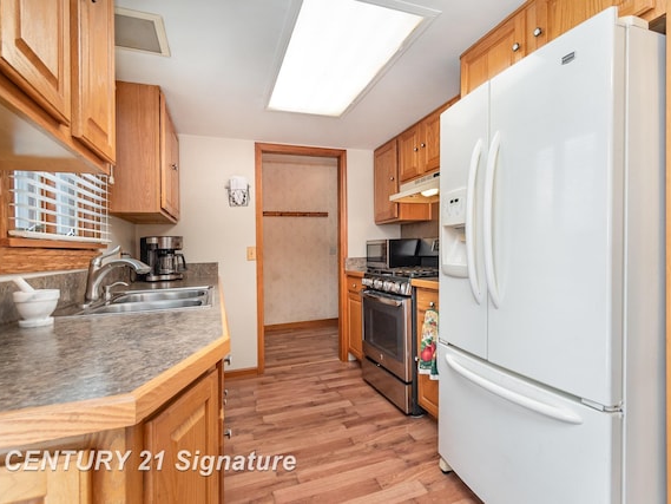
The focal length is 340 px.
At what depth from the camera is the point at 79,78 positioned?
866mm

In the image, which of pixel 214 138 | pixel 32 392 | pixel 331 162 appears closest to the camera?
pixel 32 392

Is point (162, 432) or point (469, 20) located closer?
point (162, 432)

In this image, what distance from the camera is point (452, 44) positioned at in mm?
1582

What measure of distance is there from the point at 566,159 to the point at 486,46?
86 centimetres

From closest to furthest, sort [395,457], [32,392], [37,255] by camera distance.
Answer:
[32,392]
[37,255]
[395,457]

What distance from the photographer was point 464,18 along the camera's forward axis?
1406 mm

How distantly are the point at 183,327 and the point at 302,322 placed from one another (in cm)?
393

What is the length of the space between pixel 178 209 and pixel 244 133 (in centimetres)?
84

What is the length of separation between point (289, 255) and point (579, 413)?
163 inches

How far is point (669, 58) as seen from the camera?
3.05 feet

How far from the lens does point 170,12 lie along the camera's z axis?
54.4 inches

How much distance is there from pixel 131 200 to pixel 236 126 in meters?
1.11

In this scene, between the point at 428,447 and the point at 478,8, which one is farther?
the point at 428,447

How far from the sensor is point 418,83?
1984 millimetres

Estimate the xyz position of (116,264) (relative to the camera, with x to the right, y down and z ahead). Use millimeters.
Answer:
(-962, 57, 1531)

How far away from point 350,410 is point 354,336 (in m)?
0.95

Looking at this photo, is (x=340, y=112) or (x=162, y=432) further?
(x=340, y=112)

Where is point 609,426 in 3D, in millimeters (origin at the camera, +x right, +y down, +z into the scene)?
(747, 475, 896)

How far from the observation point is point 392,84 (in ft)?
6.56

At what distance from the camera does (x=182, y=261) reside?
2.79 meters

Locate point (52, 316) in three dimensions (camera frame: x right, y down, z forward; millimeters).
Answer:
(-999, 229, 1241)

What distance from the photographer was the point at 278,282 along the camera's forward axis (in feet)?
15.7
